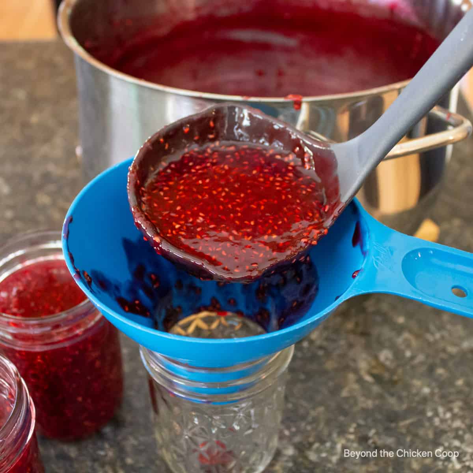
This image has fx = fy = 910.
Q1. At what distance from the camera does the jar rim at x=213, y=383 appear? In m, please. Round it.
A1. 0.42 m or so.

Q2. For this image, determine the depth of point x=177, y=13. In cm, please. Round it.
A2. The depth is 58 cm.

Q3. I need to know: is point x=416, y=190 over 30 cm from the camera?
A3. Yes.

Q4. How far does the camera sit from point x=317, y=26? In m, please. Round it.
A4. Somewhere near 0.59 m.

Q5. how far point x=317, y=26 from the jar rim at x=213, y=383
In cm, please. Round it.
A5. About 28 cm, straight-line.

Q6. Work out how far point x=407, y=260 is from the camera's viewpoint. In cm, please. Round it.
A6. Roughly 39 cm.

